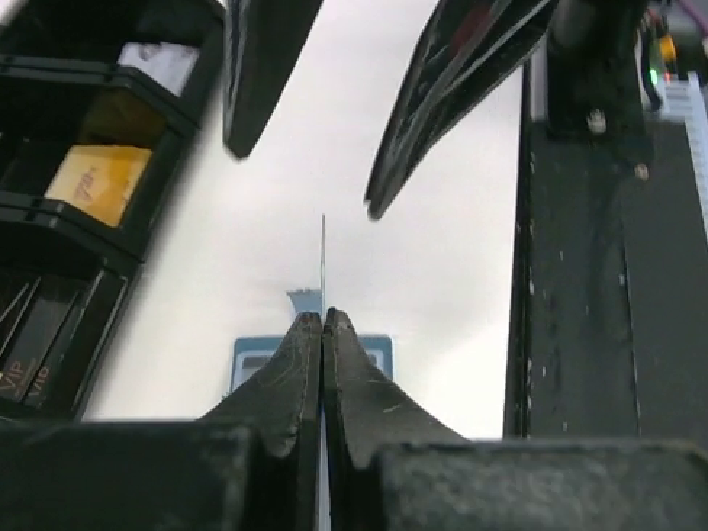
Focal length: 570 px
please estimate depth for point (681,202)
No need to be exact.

approximately 41 cm

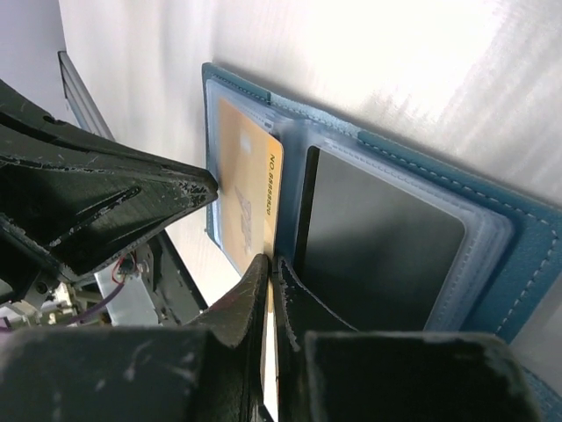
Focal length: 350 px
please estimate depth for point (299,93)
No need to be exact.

approximately 12 cm

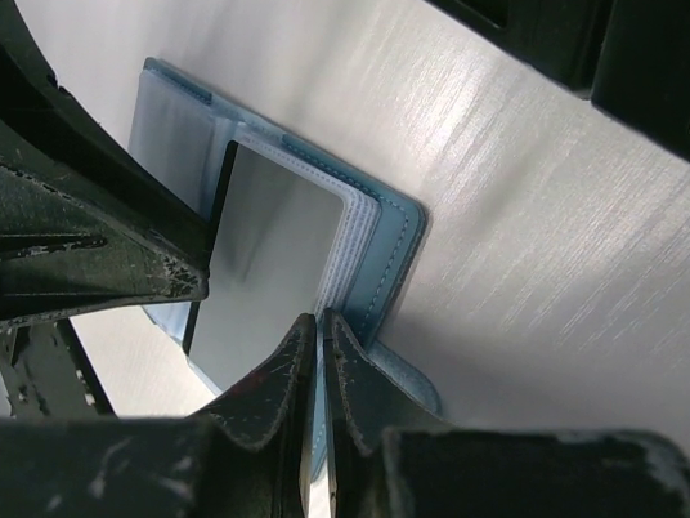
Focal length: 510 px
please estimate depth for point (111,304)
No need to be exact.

approximately 16 cm

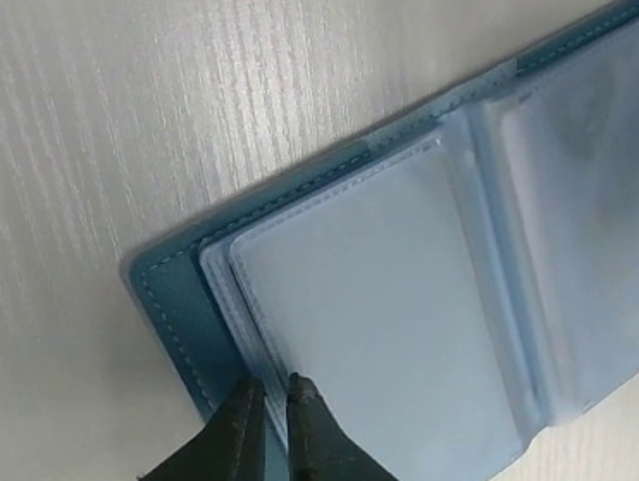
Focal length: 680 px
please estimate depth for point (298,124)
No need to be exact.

approximately 14 cm

